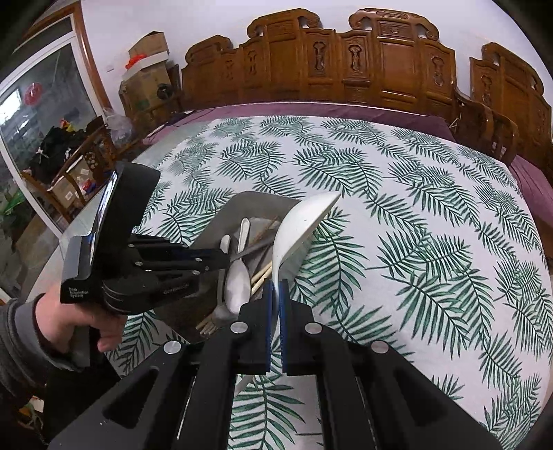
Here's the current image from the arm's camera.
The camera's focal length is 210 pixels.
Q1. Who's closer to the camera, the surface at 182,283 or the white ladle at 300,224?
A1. The white ladle at 300,224.

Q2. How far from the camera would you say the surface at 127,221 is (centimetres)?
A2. 11.7 cm.

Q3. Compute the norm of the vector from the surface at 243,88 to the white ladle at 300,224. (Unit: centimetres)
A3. 157.8 cm.

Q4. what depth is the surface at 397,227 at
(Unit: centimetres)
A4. 27.6 cm.

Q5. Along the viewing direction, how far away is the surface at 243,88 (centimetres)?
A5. 128.2 cm.

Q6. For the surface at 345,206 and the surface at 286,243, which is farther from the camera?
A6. The surface at 345,206.

